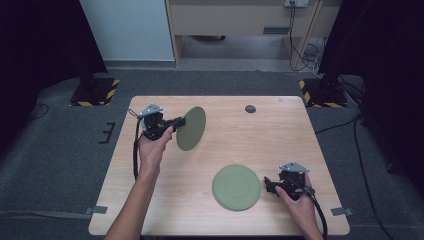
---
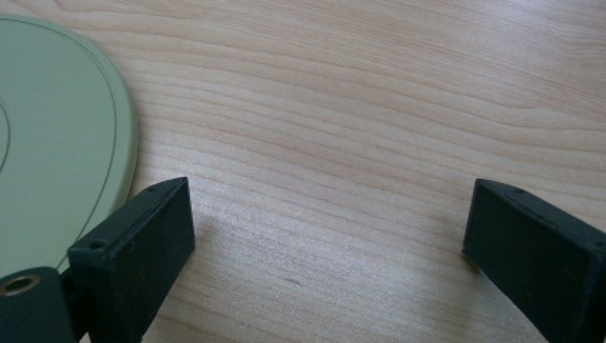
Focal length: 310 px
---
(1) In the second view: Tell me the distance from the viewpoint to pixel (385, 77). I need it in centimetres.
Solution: 13
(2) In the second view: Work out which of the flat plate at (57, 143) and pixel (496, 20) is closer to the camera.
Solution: flat plate at (57, 143)
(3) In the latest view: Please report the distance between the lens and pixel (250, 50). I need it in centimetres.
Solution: 14
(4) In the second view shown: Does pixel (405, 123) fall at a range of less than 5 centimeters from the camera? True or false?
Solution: False.
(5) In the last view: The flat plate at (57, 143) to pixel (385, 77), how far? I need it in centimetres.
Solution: 13
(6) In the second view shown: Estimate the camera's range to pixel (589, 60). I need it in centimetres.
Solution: 14
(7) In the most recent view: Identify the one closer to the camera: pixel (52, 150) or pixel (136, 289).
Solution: pixel (136, 289)
